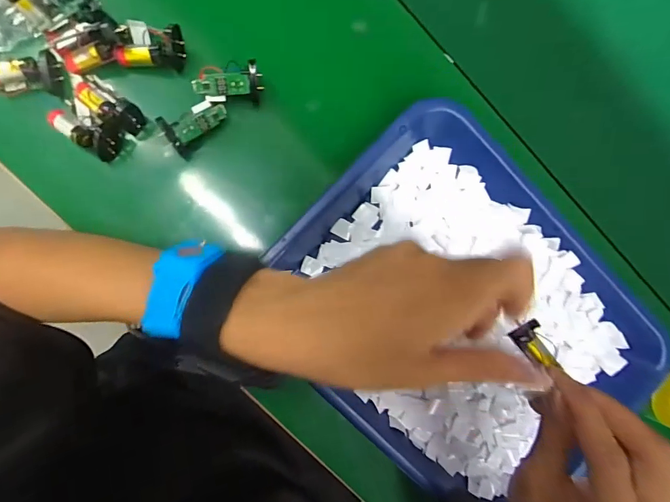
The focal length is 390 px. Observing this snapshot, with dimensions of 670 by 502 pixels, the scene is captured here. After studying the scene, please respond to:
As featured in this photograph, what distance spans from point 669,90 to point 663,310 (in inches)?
8.52

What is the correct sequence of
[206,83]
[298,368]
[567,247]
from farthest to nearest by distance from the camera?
1. [567,247]
2. [206,83]
3. [298,368]

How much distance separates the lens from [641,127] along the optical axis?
1.451 ft

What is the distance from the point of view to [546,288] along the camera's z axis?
0.356 metres

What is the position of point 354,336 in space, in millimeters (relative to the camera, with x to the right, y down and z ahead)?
(10, 45, 206)

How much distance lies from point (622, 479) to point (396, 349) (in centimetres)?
13.4

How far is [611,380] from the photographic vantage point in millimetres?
386

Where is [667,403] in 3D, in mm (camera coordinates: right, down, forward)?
(333, 154, 402)

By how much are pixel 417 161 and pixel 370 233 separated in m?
0.078

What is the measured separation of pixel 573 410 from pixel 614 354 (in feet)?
0.720

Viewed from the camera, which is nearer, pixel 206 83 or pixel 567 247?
pixel 206 83

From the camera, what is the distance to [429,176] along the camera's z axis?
356 millimetres

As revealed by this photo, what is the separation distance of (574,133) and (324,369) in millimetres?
556

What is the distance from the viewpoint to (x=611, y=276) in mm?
356

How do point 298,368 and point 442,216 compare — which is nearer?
point 298,368

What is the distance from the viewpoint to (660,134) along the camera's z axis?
1.344 ft

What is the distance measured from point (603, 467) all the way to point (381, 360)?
13.0 cm

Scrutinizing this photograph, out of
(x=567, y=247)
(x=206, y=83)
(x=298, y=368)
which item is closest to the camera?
(x=298, y=368)

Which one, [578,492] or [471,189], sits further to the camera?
[471,189]

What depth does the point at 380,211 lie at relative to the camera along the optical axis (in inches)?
13.62

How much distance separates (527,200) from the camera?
34.2 cm

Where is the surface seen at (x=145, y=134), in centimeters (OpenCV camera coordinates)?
(-16.0, -9.8, 32.1)

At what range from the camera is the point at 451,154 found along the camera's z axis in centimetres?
34.9
